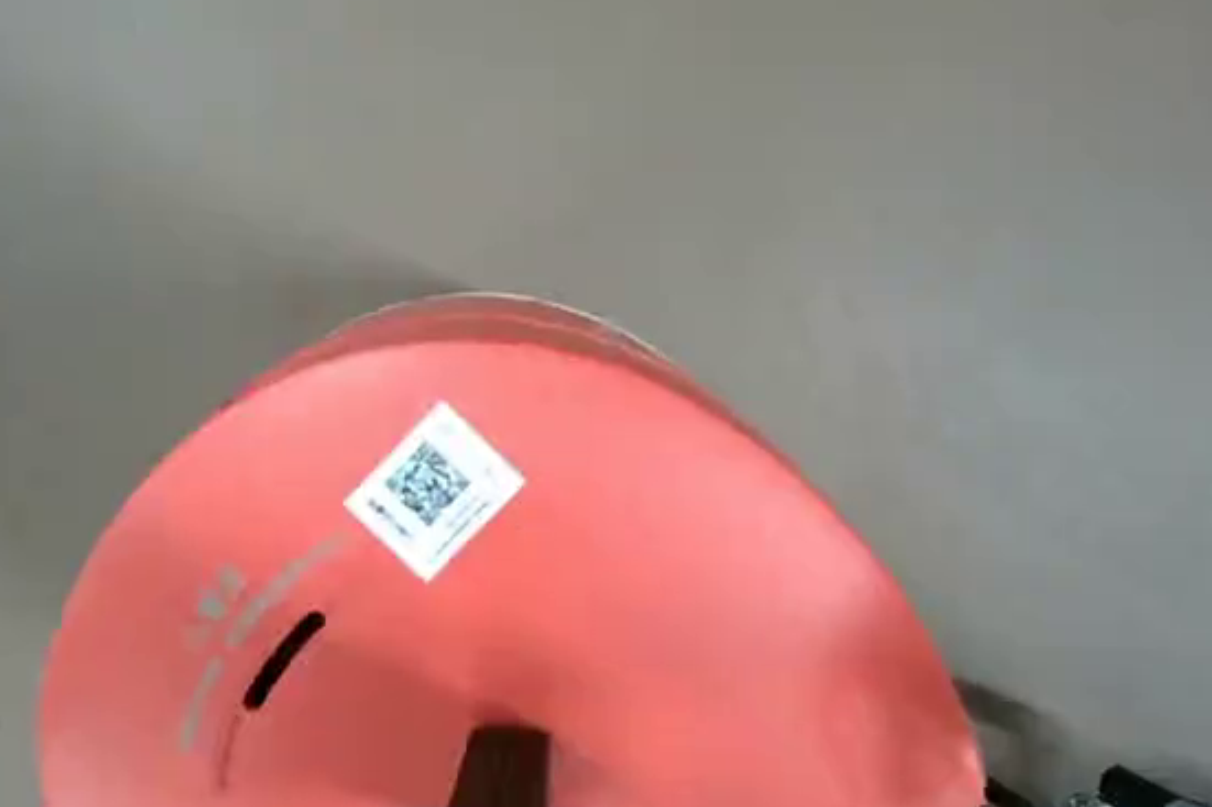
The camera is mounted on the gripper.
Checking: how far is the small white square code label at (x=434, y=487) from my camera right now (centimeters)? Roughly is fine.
Looks like 15 cm.

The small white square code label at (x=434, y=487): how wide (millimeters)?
Somewhere near 25 mm.

